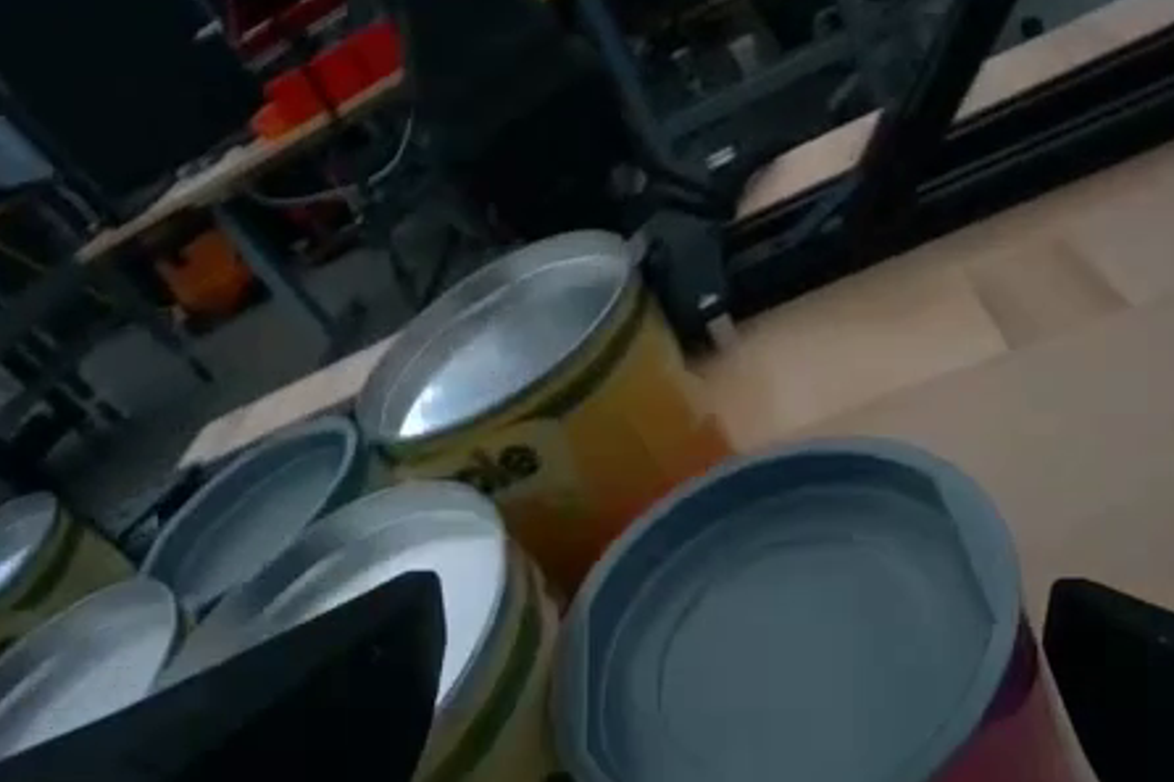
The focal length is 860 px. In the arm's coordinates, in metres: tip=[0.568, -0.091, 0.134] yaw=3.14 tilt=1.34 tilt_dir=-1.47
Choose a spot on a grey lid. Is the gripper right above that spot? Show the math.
Grey lid: at (791, 638)
Spot straight below the gripper: (771, 627)
Offset right in the image ≈ 0.002 m
Offset up in the image ≈ -0.002 m
Image right, in the arm's axes = (cos(yaw), sin(yaw)) = (cos(3.14), sin(3.14)) = (-1.000, 0.002)
Image up, in the arm's axes = (-sin(yaw), cos(yaw)) = (-0.002, -1.000)
Move = offset right × image right + offset up × image up = 0.002 × (-1.000, 0.002) + (-0.002) × (-0.002, -1.000) = (-0.002, 0.002) m
New position = tip + move = (0.568, -0.091) + (-0.002, 0.002) = (0.566, -0.089) m
Distance to move = √((-0.002)² + 0.002²) = 0.003 m
Lined up (within 0.02 m)? 0.003 < 0.02, so yes
